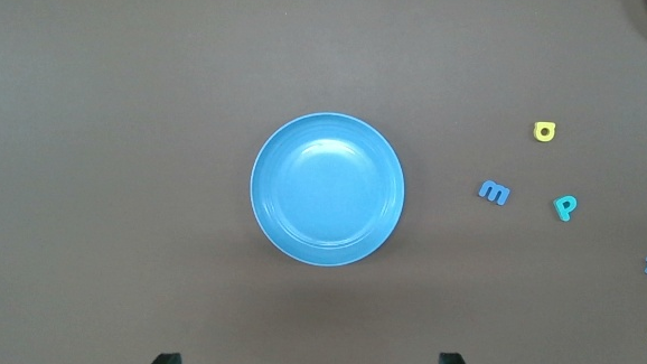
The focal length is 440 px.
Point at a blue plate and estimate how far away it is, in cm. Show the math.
Location: (327, 176)
Opposite edges: (327, 113), (327, 266)
Size in pixels = 266 - 113 = 153 px
Real size ≈ 19.6 cm
Depth = focal length * real size / size in pixels = 440 * 19.6 / 153 = 56.4 cm
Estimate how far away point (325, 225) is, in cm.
57.6
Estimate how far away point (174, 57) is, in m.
0.57
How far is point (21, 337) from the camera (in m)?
0.62
